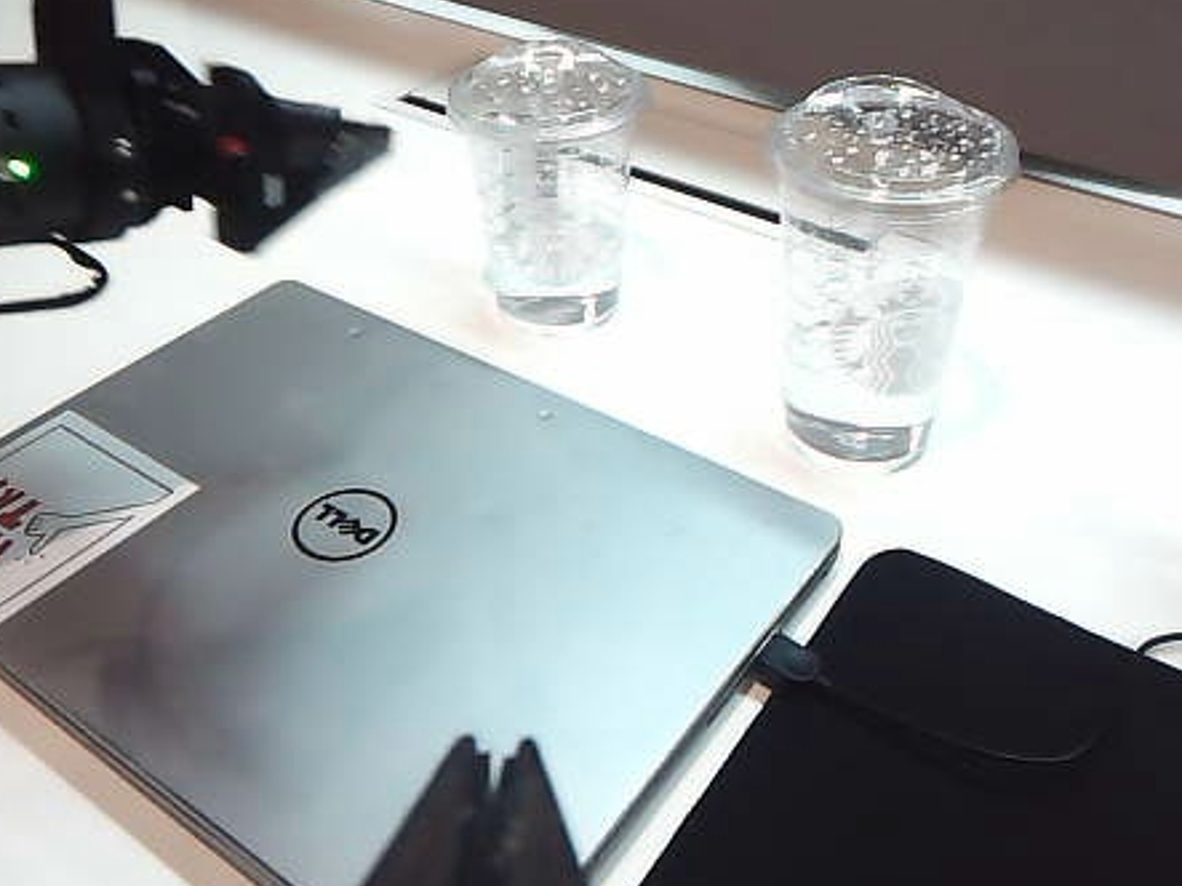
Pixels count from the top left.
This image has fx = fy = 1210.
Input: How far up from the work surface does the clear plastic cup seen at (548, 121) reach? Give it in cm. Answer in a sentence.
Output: The clear plastic cup seen at (548, 121) stands 12.5 cm high.
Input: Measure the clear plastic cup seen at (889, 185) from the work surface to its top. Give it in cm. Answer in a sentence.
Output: In this pose, the height of the clear plastic cup seen at (889, 185) is 14.7 cm.
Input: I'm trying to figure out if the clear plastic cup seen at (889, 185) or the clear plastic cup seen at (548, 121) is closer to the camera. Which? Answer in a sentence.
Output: Looking at the clear plastic cup seen at (889, 185) and the clear plastic cup seen at (548, 121), what sits nearer the lens is the clear plastic cup seen at (889, 185).
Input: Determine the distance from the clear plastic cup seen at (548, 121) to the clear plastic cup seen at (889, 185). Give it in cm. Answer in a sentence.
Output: The distance from the clear plastic cup seen at (548, 121) to the clear plastic cup seen at (889, 185) is 17.4 cm.
